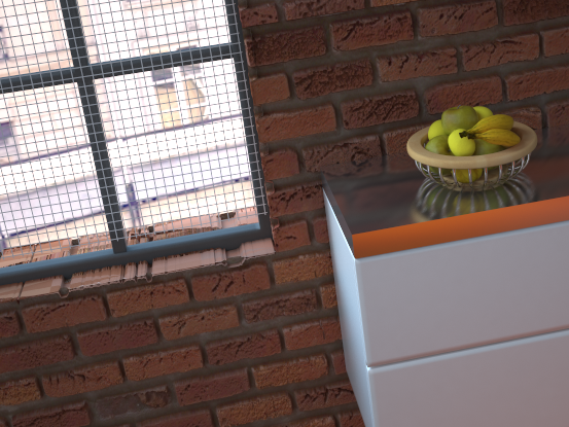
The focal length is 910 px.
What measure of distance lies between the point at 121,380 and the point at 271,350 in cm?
32

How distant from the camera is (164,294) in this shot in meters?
1.87

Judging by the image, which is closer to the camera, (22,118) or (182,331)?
(182,331)

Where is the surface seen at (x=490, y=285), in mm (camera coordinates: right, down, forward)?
(356, 124, 1567)

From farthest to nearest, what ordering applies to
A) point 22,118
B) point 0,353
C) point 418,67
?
point 22,118 > point 0,353 > point 418,67

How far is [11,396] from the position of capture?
6.31 ft

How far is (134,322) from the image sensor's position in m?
1.90

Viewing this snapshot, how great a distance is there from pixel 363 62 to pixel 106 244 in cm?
71

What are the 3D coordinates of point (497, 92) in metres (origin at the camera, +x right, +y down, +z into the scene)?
(0.43, -0.24, 1.79)

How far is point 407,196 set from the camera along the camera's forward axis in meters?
1.61

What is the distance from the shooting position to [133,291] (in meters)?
1.86

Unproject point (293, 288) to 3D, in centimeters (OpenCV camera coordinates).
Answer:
(2, 16, 192)

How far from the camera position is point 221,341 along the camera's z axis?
194 cm

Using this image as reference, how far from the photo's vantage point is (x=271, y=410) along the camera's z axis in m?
2.01

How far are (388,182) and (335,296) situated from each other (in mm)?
350

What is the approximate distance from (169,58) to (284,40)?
0.24 m

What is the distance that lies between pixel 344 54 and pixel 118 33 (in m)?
3.74

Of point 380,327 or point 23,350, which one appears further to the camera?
point 23,350

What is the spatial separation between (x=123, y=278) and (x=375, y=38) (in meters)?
0.70

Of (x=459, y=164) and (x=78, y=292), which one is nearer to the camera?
(x=459, y=164)

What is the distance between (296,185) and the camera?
72.0 inches

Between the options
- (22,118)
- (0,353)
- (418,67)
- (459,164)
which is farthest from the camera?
(22,118)

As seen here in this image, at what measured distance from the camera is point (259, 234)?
1936 millimetres
